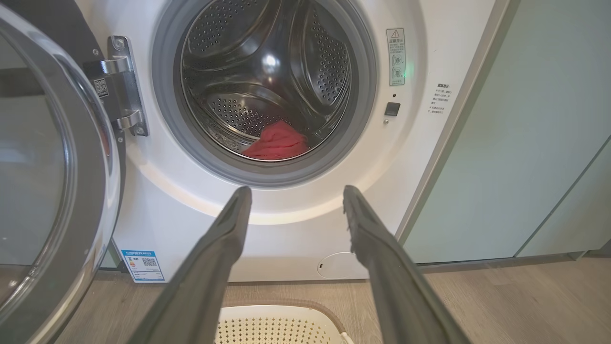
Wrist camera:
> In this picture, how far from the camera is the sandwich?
I can't find the sandwich in this picture.
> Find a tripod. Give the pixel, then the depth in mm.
I can't spot any tripod.
> At which pixel can you see the steel drum, and how far away, in mm?
<268, 85>, 666 mm
